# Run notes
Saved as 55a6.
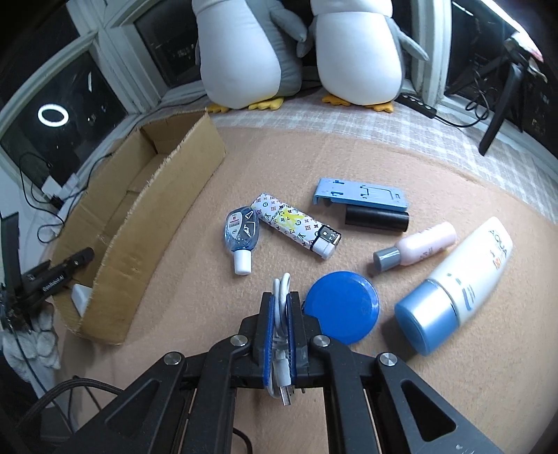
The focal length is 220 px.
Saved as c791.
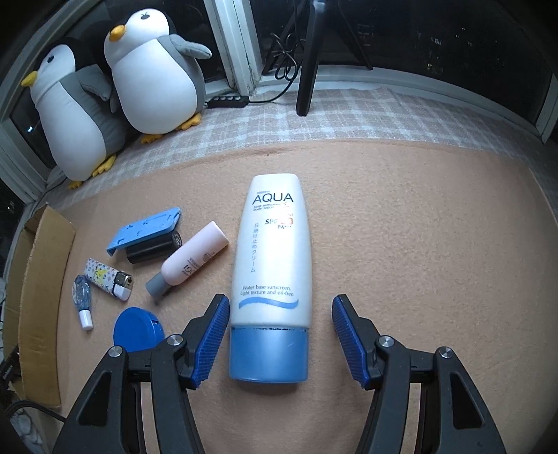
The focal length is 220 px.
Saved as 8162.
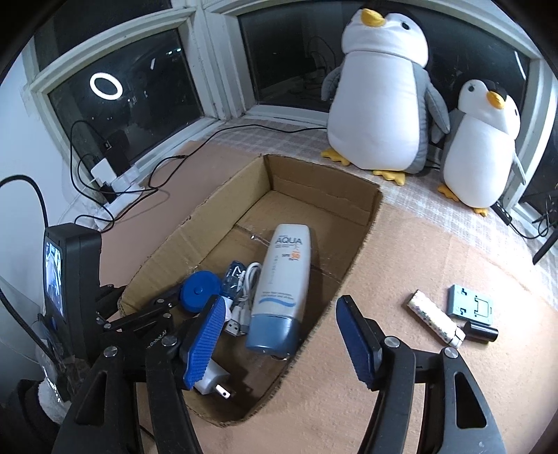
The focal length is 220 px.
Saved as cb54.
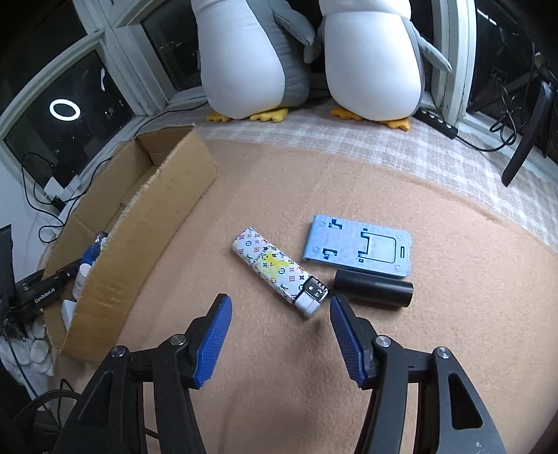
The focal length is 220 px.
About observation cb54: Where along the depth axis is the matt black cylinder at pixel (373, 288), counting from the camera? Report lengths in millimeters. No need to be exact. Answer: 121 millimetres
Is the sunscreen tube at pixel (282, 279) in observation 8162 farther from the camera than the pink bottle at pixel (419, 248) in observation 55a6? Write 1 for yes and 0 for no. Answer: 1
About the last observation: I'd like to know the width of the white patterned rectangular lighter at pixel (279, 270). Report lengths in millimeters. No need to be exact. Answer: 22 millimetres
